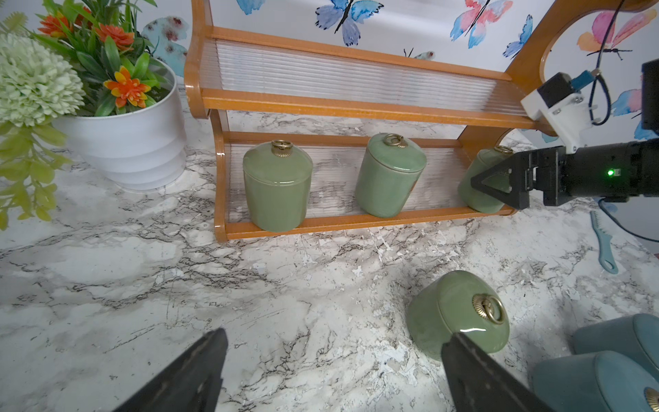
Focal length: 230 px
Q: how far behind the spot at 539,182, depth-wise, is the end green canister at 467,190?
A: 8.8 centimeters
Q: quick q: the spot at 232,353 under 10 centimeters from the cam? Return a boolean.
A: false
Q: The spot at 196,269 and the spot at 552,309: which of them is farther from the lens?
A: the spot at 552,309
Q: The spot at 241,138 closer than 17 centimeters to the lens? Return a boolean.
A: false
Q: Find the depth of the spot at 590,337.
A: 30.2 centimeters
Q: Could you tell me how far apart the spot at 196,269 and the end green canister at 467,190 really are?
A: 39.8 centimeters
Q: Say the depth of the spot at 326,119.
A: 49.2 centimeters
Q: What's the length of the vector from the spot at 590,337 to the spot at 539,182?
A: 20.8 centimeters
